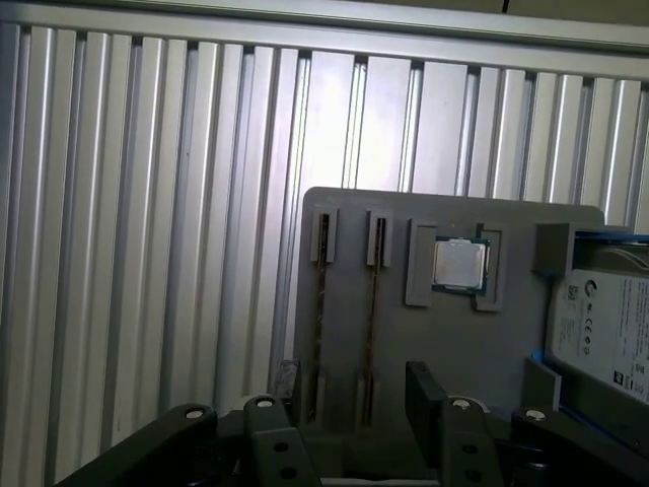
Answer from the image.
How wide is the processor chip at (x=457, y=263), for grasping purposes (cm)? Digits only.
3.2
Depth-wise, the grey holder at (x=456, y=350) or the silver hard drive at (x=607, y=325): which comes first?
silver hard drive
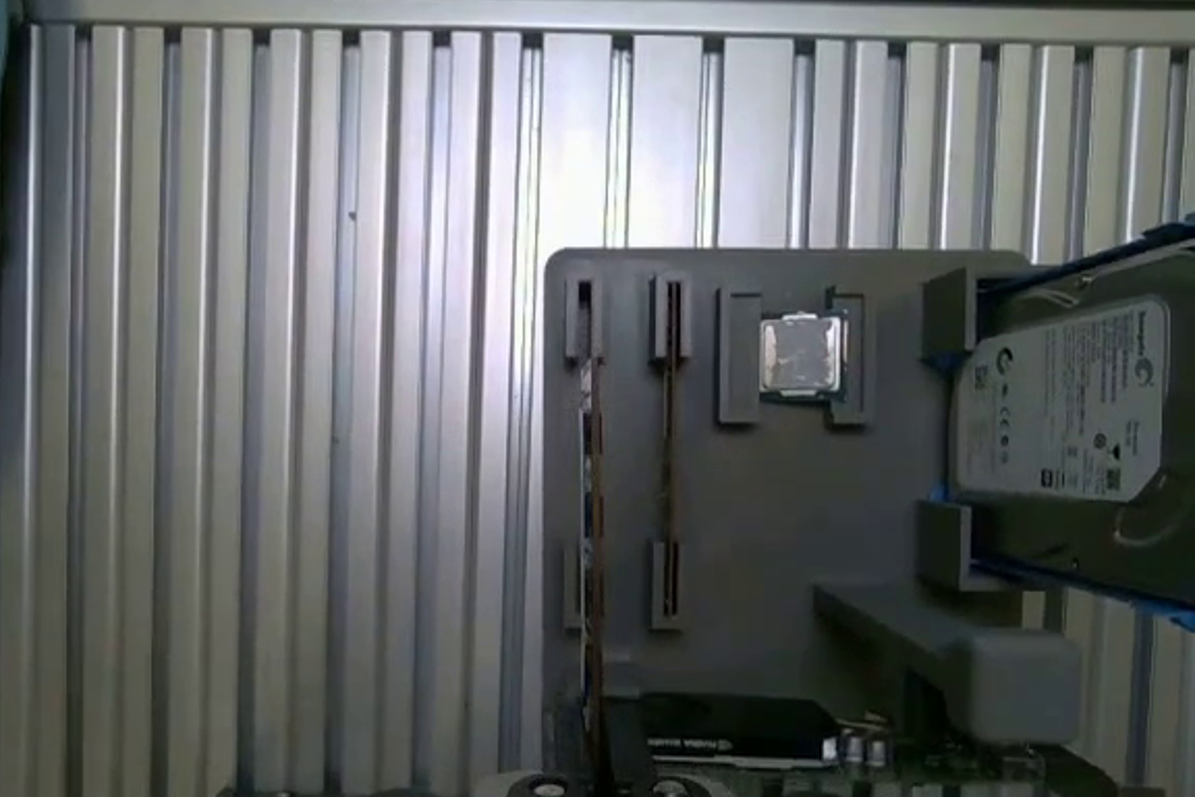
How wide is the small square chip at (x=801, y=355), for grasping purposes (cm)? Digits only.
3.3
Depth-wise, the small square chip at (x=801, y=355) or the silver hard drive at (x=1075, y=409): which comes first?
silver hard drive
